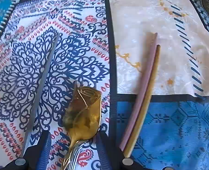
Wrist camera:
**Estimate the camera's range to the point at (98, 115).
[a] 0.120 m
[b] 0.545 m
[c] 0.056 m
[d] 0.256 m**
a

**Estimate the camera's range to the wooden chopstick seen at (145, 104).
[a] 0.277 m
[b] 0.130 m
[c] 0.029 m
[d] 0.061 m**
b

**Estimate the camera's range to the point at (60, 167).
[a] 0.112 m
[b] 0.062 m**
a

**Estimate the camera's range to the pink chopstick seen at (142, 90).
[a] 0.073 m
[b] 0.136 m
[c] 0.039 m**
b

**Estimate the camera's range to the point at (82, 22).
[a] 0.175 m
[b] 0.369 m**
a

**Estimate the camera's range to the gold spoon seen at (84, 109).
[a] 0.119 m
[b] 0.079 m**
a

